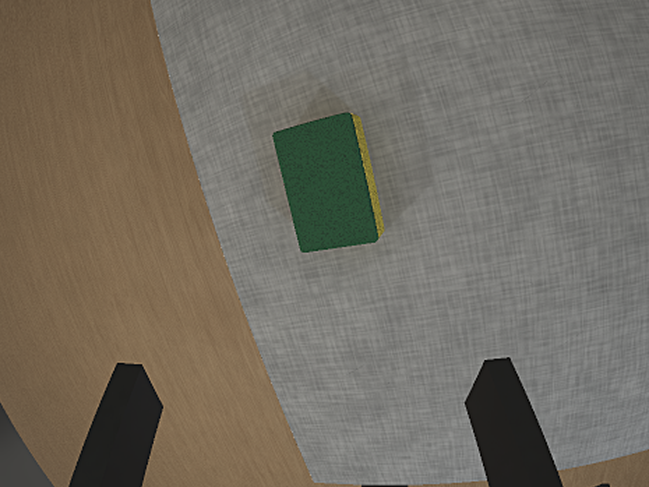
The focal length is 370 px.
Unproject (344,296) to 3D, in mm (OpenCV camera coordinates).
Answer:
(20, 53, 372)

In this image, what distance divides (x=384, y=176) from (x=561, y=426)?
1.120 feet

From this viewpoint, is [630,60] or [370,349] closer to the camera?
[630,60]

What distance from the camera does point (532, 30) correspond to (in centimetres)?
25.2

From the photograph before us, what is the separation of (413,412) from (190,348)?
45.24 inches

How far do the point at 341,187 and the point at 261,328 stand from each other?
0.658 ft

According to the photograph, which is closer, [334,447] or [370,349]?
[370,349]

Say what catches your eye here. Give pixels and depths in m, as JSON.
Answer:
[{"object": "sponge", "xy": [330, 183], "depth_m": 0.307}]

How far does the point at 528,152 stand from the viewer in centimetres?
28.3

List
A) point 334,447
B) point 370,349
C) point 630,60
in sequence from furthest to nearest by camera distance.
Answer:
point 334,447 > point 370,349 > point 630,60

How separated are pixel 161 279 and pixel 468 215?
1.23 meters

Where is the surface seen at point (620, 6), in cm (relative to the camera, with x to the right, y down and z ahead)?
(26.8, -21.9, 21.3)

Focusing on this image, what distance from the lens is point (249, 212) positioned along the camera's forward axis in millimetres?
382

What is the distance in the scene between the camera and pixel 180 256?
1.22 metres

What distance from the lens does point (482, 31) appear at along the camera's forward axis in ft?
0.88

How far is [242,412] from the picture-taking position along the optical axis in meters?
1.33

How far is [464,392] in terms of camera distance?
1.168ft

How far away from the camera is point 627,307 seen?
27.8 cm
